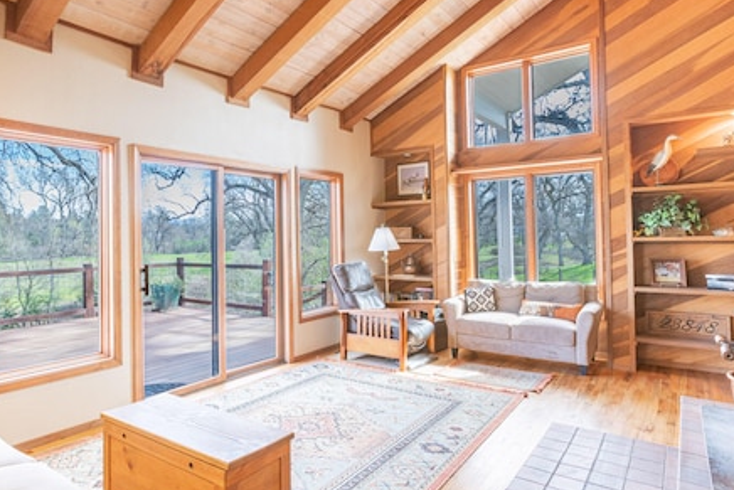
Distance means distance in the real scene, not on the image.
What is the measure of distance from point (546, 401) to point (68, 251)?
3.76 m

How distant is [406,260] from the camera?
260 inches

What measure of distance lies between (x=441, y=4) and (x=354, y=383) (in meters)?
3.60

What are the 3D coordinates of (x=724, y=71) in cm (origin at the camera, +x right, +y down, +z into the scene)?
(304, -150, 465)

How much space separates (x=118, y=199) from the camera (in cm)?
358

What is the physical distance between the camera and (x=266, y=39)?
425 cm

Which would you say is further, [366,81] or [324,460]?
[366,81]

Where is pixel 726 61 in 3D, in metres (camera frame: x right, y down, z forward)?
(3.06, -1.59, 4.65)

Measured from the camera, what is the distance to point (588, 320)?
480 cm

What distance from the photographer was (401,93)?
6177mm

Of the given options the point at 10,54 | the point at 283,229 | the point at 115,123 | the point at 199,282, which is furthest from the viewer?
the point at 283,229

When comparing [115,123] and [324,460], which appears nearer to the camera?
[324,460]

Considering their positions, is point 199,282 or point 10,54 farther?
point 199,282

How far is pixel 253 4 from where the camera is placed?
3845 mm

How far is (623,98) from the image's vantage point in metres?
5.06

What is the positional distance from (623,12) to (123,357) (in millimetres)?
5425

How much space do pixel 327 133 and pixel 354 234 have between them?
4.13ft

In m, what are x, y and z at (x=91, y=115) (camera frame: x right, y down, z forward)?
(-1.96, -0.92, 3.41)

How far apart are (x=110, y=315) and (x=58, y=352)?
41 centimetres

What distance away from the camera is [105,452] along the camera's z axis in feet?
7.81

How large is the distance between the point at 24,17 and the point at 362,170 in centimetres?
407

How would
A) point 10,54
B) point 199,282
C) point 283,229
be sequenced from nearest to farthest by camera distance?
point 10,54, point 199,282, point 283,229

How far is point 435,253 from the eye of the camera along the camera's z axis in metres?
6.12
